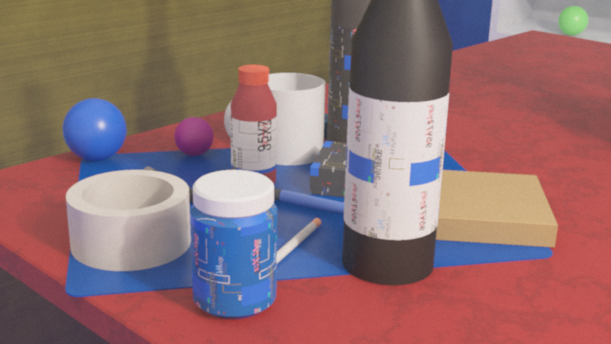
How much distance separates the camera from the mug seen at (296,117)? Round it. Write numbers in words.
Thirty-four inches.
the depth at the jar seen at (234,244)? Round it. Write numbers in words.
Twenty-two inches.
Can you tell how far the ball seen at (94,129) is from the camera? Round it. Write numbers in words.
Thirty-four inches.
